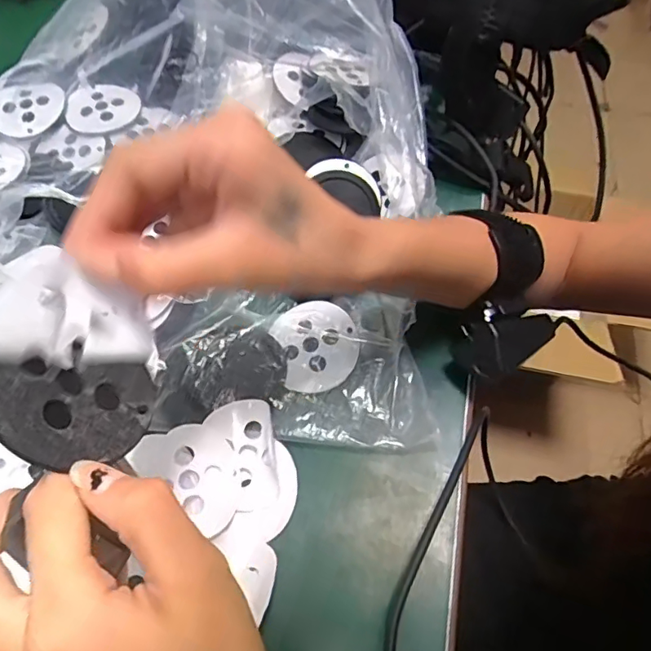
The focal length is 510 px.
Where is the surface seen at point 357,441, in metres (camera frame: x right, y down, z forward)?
(0.018, 0.068, 0.293)

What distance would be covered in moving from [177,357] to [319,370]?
89mm

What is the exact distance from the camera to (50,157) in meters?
0.40

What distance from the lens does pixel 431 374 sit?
0.33 metres

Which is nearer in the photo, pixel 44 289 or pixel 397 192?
pixel 44 289

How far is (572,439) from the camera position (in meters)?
1.06

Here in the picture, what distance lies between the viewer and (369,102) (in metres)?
0.38

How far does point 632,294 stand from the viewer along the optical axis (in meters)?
0.30

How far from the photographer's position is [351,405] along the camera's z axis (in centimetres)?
30.6

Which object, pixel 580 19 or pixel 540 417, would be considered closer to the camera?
pixel 580 19

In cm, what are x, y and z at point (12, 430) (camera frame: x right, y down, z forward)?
(-9.6, 3.3, 15.2)

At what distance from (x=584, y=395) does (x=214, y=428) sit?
0.99m

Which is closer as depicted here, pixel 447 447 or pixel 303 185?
pixel 303 185

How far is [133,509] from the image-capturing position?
14.8cm

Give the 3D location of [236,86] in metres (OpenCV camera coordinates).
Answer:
(-0.069, -0.183, 0.398)

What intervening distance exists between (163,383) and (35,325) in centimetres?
14.5

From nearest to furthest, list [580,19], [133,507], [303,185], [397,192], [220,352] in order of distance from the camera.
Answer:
[133,507], [303,185], [220,352], [397,192], [580,19]

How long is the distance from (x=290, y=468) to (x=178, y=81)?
30.0 centimetres

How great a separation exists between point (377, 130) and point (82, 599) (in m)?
0.32

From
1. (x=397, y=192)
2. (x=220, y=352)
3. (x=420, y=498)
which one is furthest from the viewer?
(x=397, y=192)

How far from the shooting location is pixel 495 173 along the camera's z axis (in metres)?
0.40

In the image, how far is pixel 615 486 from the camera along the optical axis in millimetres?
471

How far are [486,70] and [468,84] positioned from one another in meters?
0.02
